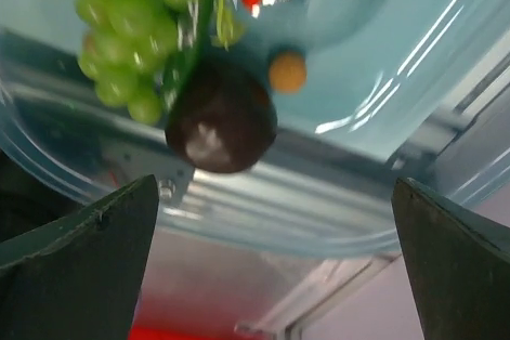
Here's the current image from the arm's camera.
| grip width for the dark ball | 59mm |
